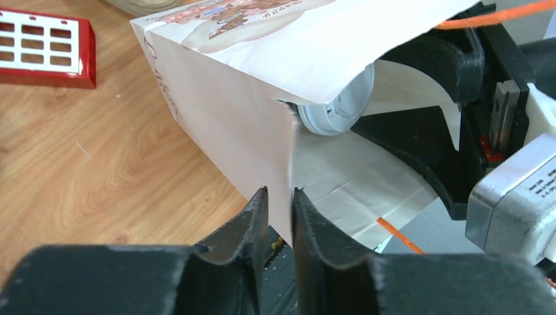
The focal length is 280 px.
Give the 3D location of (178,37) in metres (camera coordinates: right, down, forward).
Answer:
(-0.070, -0.082, 0.186)

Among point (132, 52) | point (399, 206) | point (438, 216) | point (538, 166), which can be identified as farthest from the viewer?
point (438, 216)

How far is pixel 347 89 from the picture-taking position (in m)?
0.241

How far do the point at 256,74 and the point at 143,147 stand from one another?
0.839 feet

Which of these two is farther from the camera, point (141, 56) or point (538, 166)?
point (141, 56)

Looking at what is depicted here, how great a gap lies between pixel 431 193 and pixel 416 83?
3.90 inches

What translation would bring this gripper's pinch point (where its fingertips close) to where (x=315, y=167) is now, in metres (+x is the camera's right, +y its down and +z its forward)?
(0.029, -0.011, 0.093)

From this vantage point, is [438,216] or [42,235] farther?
[438,216]

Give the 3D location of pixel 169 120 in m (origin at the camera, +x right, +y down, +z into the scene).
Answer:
(-0.136, -0.048, 0.338)

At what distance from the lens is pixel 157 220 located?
320 mm

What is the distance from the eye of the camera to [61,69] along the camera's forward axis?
0.273 metres

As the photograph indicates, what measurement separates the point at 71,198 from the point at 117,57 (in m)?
0.165

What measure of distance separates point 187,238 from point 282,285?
5.43 inches

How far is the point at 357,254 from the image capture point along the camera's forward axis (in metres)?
0.071

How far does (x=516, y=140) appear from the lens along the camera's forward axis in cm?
13.5

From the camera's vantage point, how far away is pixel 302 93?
0.330 feet

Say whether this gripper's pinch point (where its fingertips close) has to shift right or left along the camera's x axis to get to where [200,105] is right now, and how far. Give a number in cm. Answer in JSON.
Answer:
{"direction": "left", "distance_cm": 5.5}

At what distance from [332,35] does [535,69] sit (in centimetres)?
11.0

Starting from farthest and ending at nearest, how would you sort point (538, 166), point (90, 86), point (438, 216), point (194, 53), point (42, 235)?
point (438, 216) → point (90, 86) → point (42, 235) → point (194, 53) → point (538, 166)

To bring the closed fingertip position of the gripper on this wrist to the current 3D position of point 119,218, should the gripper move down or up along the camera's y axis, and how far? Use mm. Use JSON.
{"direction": "down", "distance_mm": 46}

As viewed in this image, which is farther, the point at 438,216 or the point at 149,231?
the point at 438,216

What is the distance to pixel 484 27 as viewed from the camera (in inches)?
6.02

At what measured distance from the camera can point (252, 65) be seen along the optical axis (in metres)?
0.123

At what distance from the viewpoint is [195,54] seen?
0.527 feet

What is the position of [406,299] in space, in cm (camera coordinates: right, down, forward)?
(1.3, 1.5, 3.0)

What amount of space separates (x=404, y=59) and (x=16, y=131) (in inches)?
14.10

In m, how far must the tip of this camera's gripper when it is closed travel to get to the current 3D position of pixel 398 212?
0.108
